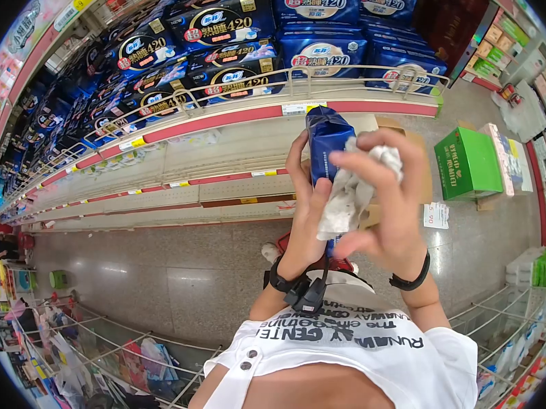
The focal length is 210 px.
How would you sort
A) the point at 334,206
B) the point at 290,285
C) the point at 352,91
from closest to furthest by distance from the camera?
the point at 334,206, the point at 290,285, the point at 352,91

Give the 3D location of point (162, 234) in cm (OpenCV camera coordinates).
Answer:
(-83.7, 22.8, 142.2)

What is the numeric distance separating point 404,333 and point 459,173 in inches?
60.35

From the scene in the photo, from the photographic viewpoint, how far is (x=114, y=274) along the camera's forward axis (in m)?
1.385

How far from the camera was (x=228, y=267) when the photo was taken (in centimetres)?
142.1

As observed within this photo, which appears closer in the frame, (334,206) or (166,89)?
(334,206)

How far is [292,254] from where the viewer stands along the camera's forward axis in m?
0.233

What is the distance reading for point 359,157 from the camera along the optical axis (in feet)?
0.421

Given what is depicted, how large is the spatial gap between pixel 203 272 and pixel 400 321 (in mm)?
1407

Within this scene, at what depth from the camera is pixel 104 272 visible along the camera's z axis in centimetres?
139.1

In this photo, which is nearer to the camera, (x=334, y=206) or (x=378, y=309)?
(x=334, y=206)

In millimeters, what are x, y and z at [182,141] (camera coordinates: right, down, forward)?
(-327, -227, 678)

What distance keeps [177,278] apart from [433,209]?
2023 mm

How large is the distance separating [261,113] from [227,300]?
139.2 cm

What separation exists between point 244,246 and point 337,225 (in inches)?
52.04

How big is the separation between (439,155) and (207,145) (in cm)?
169.5

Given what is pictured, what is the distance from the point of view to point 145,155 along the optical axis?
27.82 inches

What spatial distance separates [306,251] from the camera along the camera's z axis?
8.67 inches

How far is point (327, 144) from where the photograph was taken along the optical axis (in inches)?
6.24

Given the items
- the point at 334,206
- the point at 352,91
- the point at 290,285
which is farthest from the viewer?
the point at 352,91

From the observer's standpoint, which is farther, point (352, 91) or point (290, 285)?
point (352, 91)

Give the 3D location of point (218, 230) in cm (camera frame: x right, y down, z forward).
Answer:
(-38.8, 18.8, 144.9)

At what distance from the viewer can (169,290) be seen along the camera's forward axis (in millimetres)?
1363
